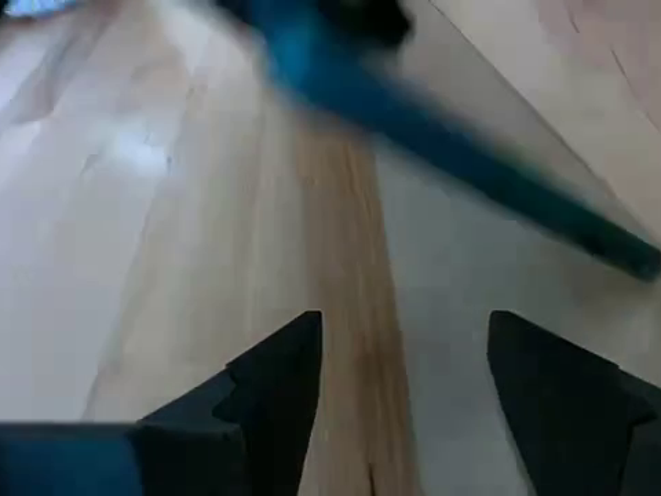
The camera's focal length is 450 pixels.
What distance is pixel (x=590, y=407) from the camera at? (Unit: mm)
63

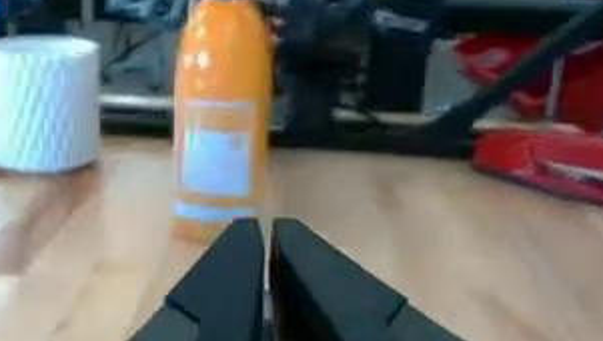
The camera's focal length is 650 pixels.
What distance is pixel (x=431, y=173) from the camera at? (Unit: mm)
690

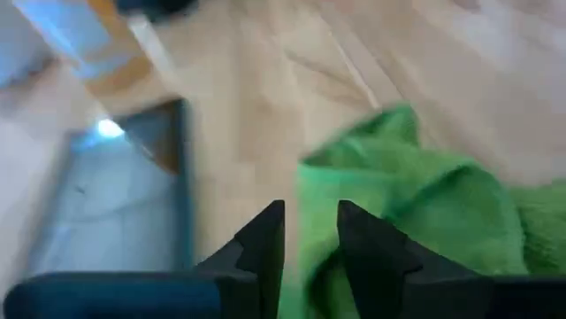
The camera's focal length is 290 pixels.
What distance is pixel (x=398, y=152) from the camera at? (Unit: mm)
132

